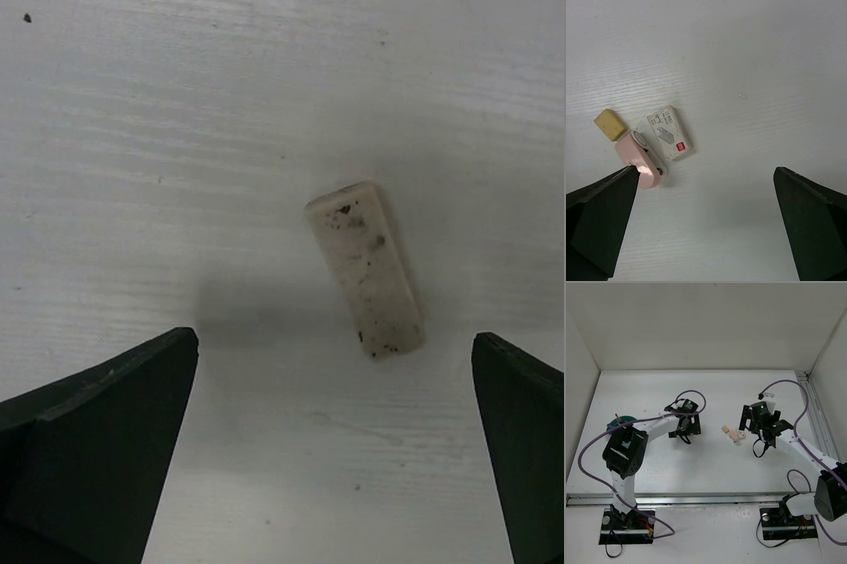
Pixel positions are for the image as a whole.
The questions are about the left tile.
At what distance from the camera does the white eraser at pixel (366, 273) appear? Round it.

about 14 centimetres

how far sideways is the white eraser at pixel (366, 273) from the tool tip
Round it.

right: 1 centimetre

